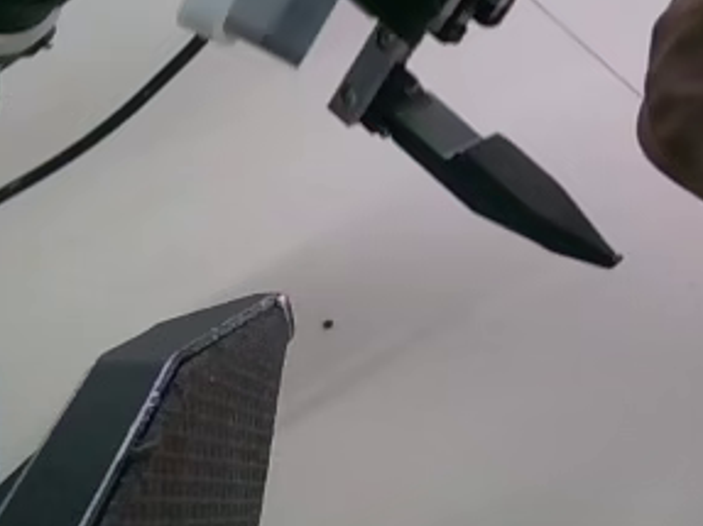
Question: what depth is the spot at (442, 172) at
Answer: 278 mm

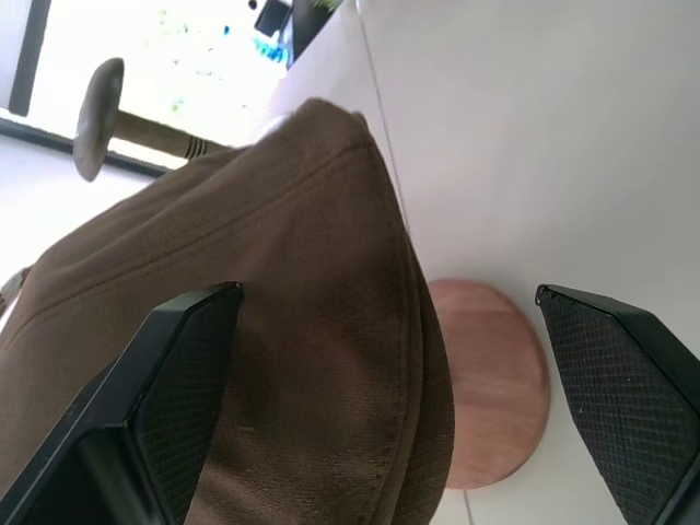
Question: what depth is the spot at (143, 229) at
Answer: 129 mm

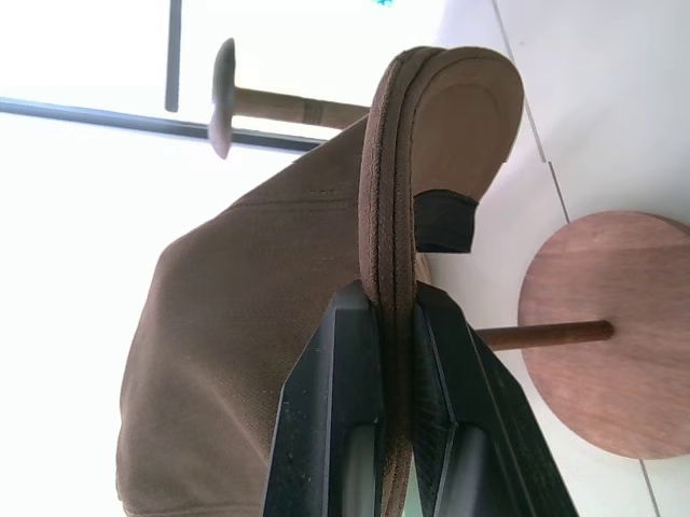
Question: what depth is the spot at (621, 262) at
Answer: 240 mm

